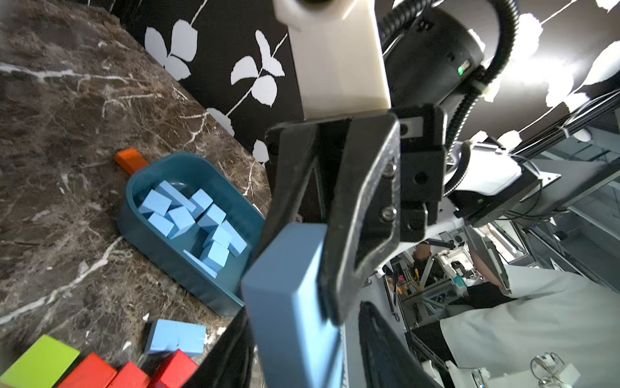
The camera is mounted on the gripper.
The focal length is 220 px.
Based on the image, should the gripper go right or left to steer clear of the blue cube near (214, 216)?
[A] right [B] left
A
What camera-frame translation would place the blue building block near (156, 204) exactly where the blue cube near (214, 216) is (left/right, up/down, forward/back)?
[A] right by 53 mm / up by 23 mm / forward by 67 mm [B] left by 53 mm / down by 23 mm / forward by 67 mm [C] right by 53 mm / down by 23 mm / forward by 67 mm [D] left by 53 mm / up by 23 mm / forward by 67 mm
C
